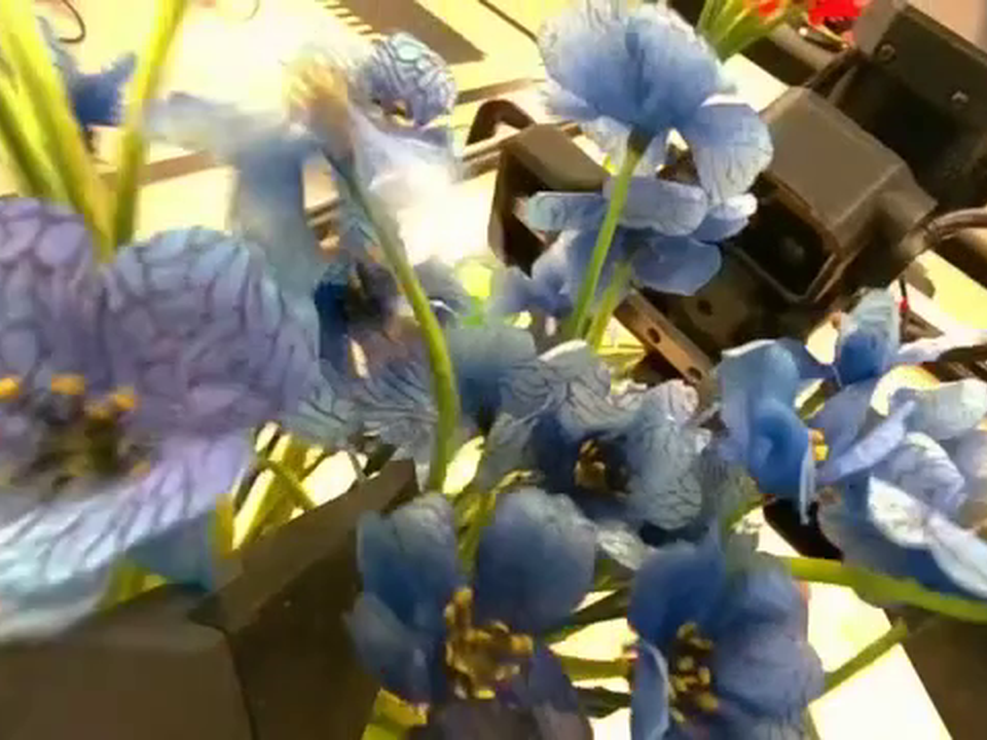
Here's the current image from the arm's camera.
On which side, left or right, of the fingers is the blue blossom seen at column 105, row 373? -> left
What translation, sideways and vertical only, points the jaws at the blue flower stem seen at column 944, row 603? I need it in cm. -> 3.6 to the right, 0.0 down
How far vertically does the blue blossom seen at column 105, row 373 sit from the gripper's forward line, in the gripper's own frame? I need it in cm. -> 3.3 up
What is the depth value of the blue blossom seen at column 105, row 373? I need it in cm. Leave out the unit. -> 6.5
